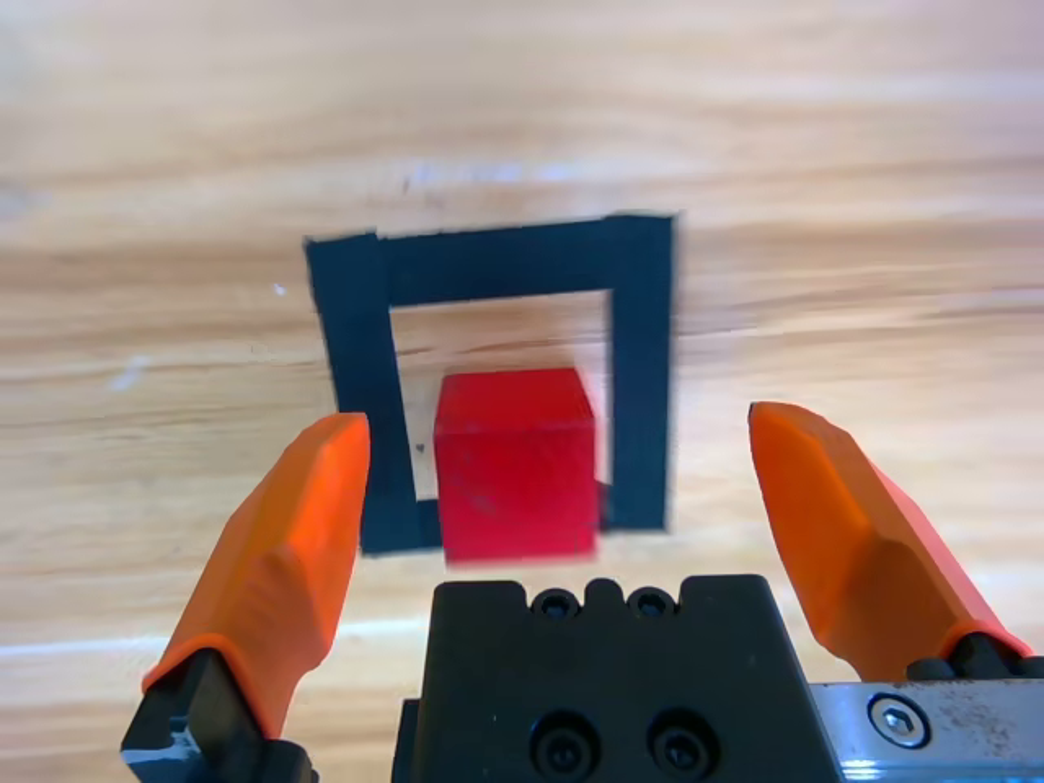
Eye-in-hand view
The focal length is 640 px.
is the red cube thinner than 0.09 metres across Yes.
